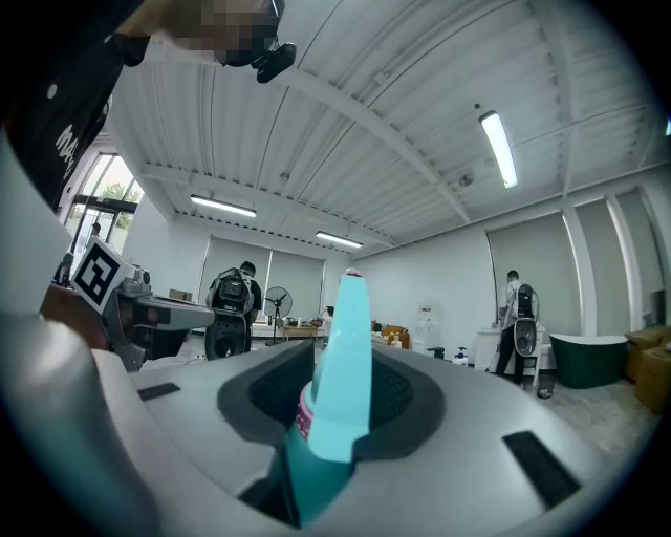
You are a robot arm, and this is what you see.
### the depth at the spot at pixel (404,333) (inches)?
129.3 in or so.

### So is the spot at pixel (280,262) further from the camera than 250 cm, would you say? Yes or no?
Yes

